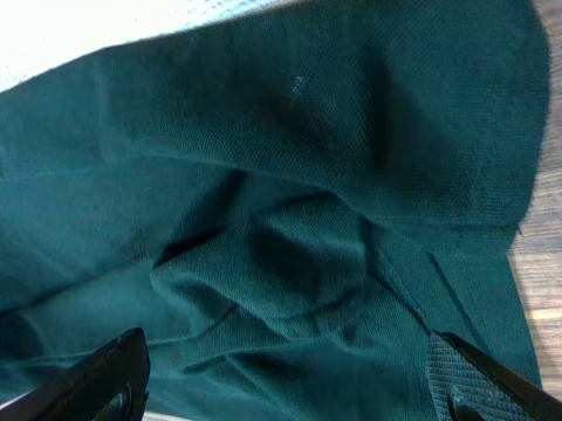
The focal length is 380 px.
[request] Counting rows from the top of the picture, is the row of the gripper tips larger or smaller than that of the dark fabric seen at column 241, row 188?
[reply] Larger.
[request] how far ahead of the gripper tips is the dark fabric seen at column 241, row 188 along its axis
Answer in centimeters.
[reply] 7.6 centimeters.
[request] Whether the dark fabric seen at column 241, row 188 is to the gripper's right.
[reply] Nope.
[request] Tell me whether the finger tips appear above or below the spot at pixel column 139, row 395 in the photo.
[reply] Above.
